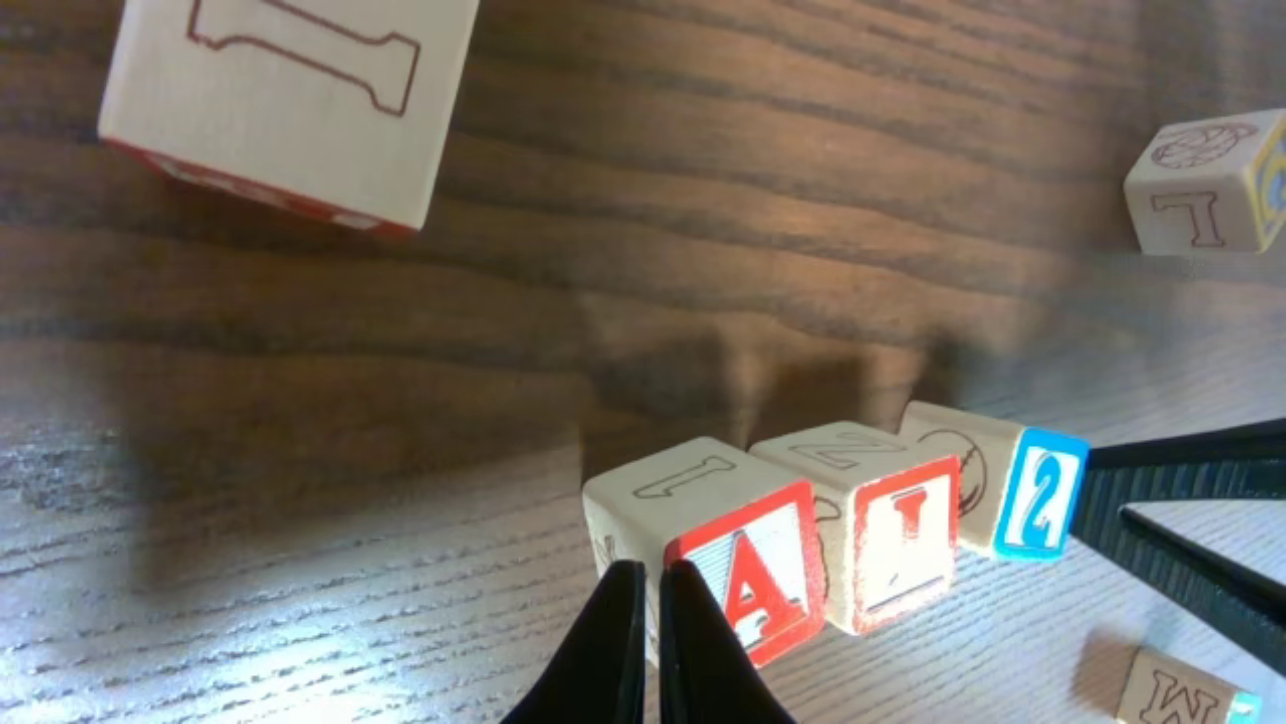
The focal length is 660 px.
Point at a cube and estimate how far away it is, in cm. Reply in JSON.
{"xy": [887, 481], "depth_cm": 11.7}
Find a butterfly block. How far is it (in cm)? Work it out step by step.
Location: (1019, 461)
Edges: (970, 548), (998, 420)
Size in pixels = √((998 − 970)² + (548 − 420)²) = 131 px
Actual size ≈ 2.8 cm
Depth = focal length × actual size ÷ size in pixels = 660 × 2.8 ÷ 131 = 14.1 cm
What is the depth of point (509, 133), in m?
0.106
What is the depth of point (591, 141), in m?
0.113
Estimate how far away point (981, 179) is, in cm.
16.5
